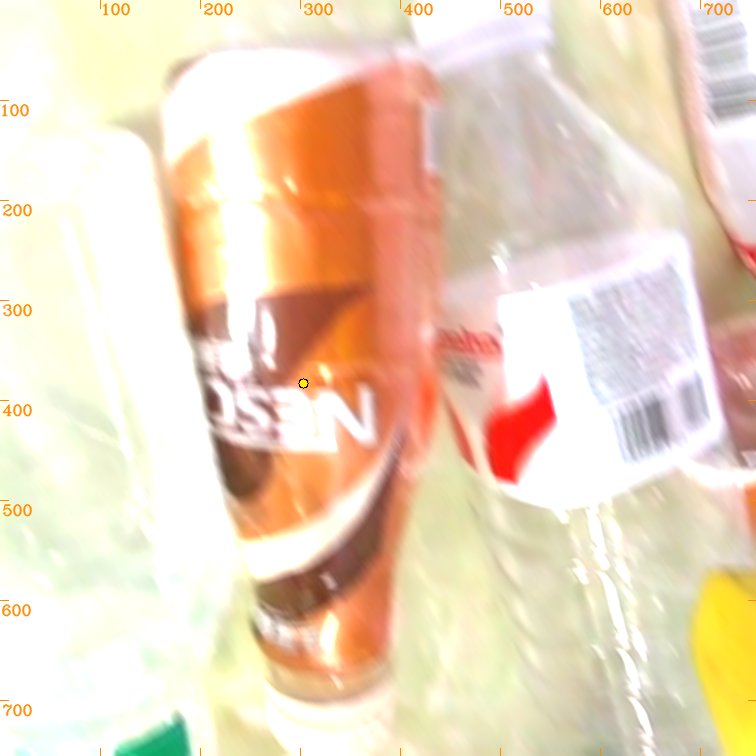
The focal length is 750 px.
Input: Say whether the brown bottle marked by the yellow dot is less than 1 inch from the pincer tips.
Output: nope
